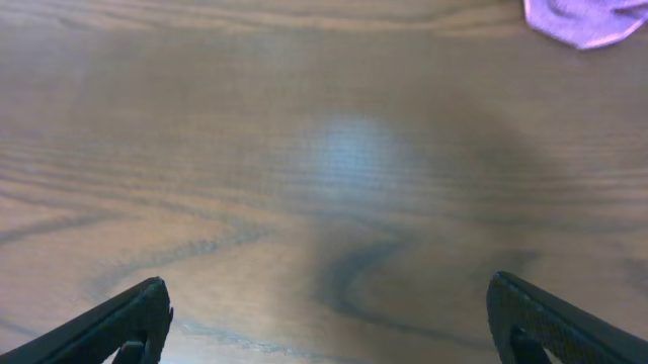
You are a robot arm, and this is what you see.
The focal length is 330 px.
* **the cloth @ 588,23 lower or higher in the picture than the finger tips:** higher
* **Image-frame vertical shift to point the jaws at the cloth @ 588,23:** up
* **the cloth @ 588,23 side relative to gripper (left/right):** right
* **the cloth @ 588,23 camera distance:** 24.5 cm
